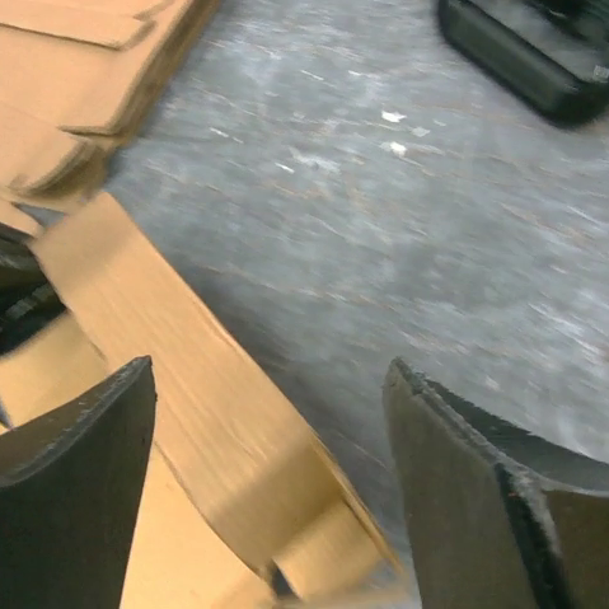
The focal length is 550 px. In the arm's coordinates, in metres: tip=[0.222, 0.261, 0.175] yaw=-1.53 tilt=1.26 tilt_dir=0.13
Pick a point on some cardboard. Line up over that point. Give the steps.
Cardboard: at (252, 513)
Where the gripper would land: (353, 440)
Error right in the image ≈ -0.025 m
Error up in the image ≈ -0.037 m
Image right, in the arm's axes = (cos(yaw), sin(yaw)) = (cos(-1.53), sin(-1.53)) = (0.041, -0.999)
Image up, in the arm's axes = (-sin(yaw), cos(yaw)) = (0.999, 0.041)
Move = error right * image right + error up * image up = -0.025 * (0.041, -0.999) + (-0.037) * (0.999, 0.041) = (-0.038, 0.023) m
Target = tip + move = (0.222, 0.261) + (-0.038, 0.023) = (0.184, 0.284) m
Distance to move = sqrt((-0.038)^2 + 0.023^2) = 0.044 m
Already lined up (within 0.02 m)? 0.044 >= 0.02, so no
